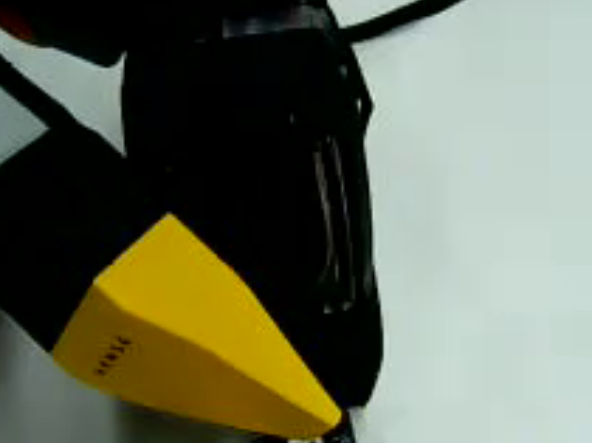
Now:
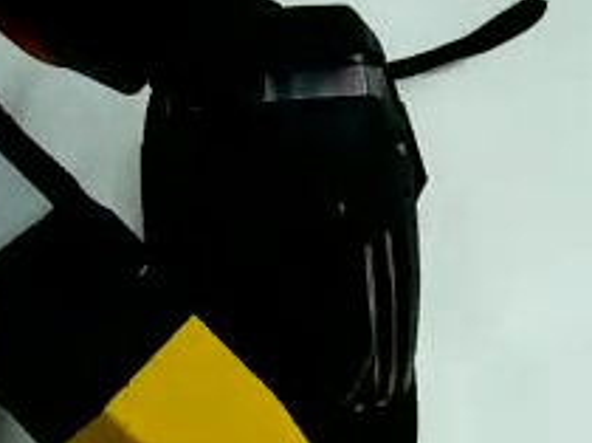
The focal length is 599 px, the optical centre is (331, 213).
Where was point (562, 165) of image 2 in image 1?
[516, 110]
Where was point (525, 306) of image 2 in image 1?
[487, 239]
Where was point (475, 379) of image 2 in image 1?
[443, 308]
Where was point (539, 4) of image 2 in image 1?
out of view
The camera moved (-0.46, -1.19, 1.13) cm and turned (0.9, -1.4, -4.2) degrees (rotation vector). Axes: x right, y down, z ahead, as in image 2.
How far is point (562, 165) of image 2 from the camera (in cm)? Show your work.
Same point in image 1: (516, 110)
Lens distortion: too large to triangulate
Estimated depth: about 18.8 cm
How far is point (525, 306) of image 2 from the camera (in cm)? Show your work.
Same point in image 1: (487, 239)
Lens distortion: too large to triangulate
Estimated depth: about 15.6 cm
